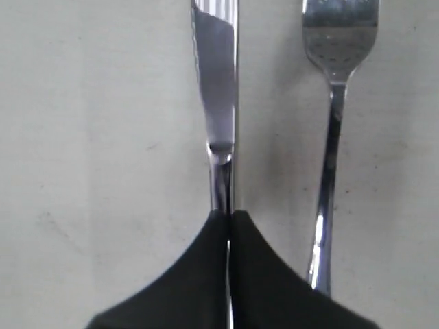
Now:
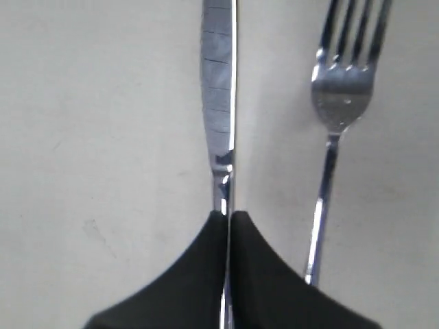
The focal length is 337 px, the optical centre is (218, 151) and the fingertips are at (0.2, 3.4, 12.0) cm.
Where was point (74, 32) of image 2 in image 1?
out of view
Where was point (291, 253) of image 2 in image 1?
[293, 231]
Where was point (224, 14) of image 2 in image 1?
out of view
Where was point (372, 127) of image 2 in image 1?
[379, 71]
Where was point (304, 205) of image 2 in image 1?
[305, 172]
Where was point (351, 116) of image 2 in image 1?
[354, 59]
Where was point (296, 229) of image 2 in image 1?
[299, 201]
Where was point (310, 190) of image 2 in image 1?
[312, 154]
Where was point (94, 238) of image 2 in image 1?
[53, 234]
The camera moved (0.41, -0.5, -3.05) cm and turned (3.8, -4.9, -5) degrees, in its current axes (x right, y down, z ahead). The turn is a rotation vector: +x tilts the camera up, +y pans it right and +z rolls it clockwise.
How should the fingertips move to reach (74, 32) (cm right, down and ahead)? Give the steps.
Match in image 1: out of view, so can't triangulate
Depth by eye ~ 17.9 cm
Right of the camera = (x - centre x) * depth / focal length = (74 - 218) * 17.9 / 337 = -7.6 cm
Down from the camera = (y - centre y) * depth / focal length = (32 - 151) * 17.9 / 337 = -6.3 cm
Offset = (right, down, depth) - fingertips = (-7.6, -6.3, 17.9) - (0.2, 3.4, 12.0) = (-7.8, -9.7, 5.9) cm
Would the fingertips close on that exact spot? no
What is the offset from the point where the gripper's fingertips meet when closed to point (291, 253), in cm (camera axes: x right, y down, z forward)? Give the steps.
Match in image 1: (293, 231)
Lens distortion: small
With the camera's turn undone = (293, 231) rotated by (-3.8, 4.9, 5) degrees = (317, 265)
Shift in x = 317 - 291 = 26 px
Pixels from centre = 317 - 218 = 99 px
Depth = (focal length * move right - pixels from centre * move ahead) / shift = (337 * 0.41 - 99 * (-3.05)) / 26 = (138.17 - (-301.95)) / 26 = 440.12 / 26 = 16.9 cm
Right of the camera = (x - centre x) * depth / focal length = (291 - 218) * 16.9 / 337 = 3.7 cm
Down from the camera = (y - centre y) * depth / focal length = (253 - 151) * 16.9 / 337 = 5.1 cm
Offset = (right, down, depth) - fingertips = (3.7, 5.1, 16.9) - (0.2, 3.4, 12.0) = (3.5, 1.7, 4.9) cm
Would the fingertips close on that exact spot? no
